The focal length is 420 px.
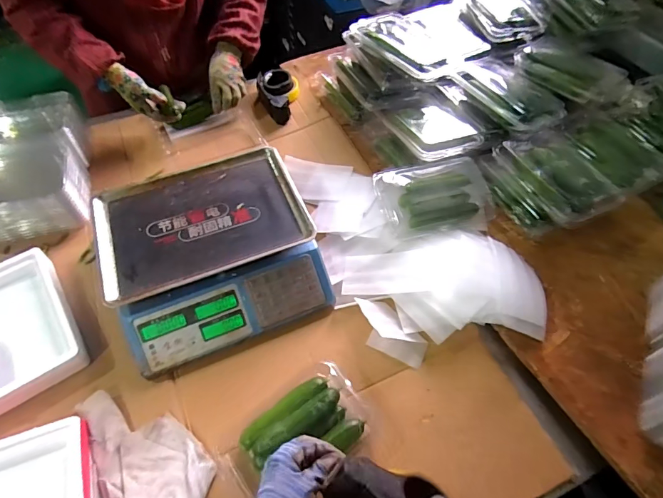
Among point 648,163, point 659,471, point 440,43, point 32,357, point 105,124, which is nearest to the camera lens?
point 659,471

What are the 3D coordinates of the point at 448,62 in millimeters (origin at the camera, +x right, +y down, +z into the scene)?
(243, -388, 871)

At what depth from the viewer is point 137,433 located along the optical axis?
614 mm

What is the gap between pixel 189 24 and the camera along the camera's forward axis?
0.99 m

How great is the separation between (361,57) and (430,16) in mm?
210

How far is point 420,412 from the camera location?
622mm

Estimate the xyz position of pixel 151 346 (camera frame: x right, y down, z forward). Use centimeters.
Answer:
(-27.9, 15.1, 64.8)

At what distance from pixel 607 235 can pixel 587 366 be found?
286mm

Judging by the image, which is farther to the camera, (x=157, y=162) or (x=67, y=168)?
(x=157, y=162)

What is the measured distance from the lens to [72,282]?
77.2cm

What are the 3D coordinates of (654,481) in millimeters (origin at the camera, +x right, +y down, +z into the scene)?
(421, 303, 546)

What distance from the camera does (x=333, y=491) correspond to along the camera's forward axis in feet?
1.51

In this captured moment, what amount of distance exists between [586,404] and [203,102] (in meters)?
0.97

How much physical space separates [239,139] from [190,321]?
516mm

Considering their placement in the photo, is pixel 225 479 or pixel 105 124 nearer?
pixel 225 479

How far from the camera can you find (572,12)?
0.93 meters

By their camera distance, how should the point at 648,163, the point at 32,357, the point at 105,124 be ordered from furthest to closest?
the point at 105,124, the point at 648,163, the point at 32,357

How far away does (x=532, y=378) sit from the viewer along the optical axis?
25.57 inches

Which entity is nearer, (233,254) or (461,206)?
(233,254)

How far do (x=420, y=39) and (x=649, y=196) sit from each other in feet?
1.87

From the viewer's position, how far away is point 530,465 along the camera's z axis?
58.1cm

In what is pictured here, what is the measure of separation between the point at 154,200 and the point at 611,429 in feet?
2.61

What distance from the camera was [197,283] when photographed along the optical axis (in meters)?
0.66
